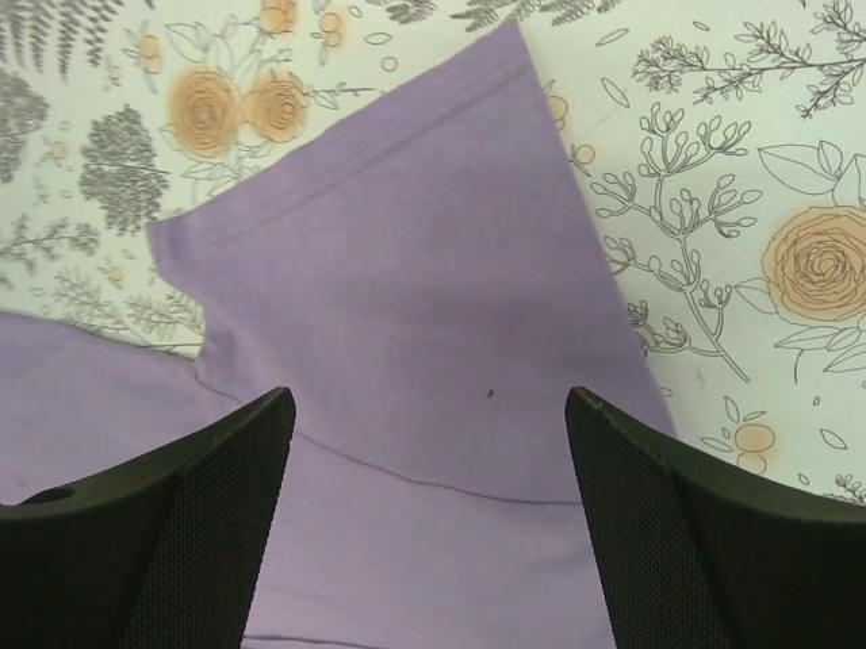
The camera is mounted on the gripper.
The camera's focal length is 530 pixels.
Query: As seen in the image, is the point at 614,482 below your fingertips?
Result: Yes.
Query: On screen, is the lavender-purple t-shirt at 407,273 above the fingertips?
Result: Yes.
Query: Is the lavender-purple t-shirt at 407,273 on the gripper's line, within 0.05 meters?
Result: Yes.
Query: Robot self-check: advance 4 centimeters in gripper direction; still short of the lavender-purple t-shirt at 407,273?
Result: Yes.
